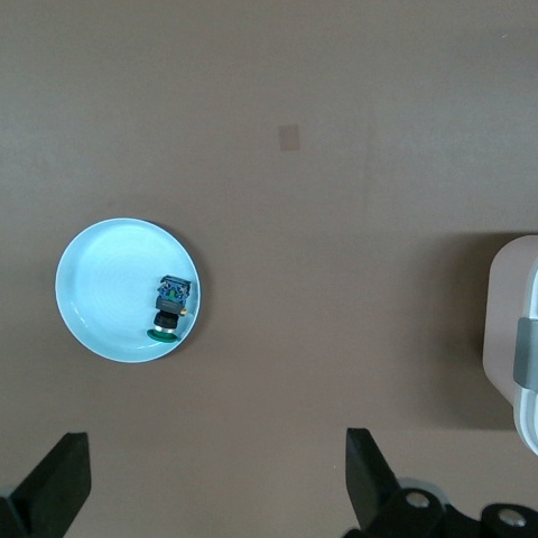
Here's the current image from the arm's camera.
With respect to the gripper tips, the lateral displacement of the blue plate at (103, 286) is 7 inches to the left.
Along the gripper's pointing direction, the small blue-and-green capped component at (173, 305) lies ahead of the fingertips by 14 inches.
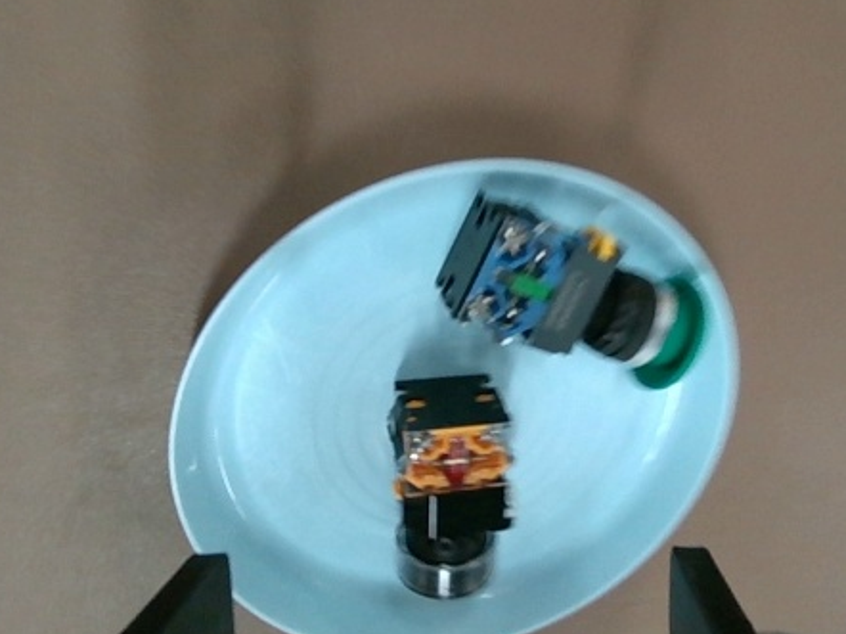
With respect to the gripper tips, the lateral displacement of the blue-and-green component at (556, 288) is 1 inch to the right.
Along the gripper's pointing direction, the blue-and-green component at (556, 288) lies ahead of the fingertips by 2 inches.
